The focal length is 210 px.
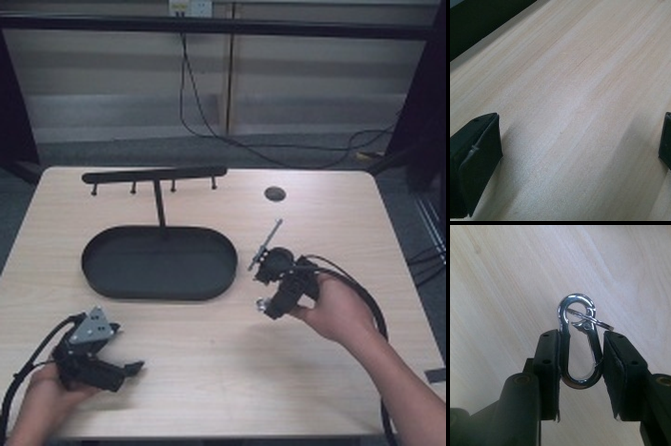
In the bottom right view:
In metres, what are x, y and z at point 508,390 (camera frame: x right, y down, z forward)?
(-0.016, 0.017, 0.065)

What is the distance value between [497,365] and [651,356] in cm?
12.7

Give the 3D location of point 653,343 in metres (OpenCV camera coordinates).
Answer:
(0.076, 0.007, 0.168)

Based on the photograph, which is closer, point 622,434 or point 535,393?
point 535,393

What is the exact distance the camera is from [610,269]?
16.3 cm

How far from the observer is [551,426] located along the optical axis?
177mm

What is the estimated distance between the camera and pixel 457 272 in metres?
0.166

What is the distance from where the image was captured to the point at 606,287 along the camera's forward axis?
164mm

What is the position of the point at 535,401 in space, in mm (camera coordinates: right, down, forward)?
(-7, 19, 61)

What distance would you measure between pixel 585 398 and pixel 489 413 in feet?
0.394

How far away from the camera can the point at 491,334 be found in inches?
6.64

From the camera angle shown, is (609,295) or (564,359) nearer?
(564,359)

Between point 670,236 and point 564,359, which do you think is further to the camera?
point 670,236

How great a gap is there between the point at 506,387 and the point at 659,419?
0.047 metres

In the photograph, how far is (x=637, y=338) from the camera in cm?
16.8

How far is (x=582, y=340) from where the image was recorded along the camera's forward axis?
0.554 ft

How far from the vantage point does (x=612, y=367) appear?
8.4cm

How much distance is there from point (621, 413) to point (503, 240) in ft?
0.493

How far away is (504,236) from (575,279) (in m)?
0.065

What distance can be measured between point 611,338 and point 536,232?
0.379ft

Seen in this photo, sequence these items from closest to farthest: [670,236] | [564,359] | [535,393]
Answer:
[535,393] → [564,359] → [670,236]

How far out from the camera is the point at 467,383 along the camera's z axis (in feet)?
0.567

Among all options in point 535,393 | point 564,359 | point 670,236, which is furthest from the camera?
point 670,236
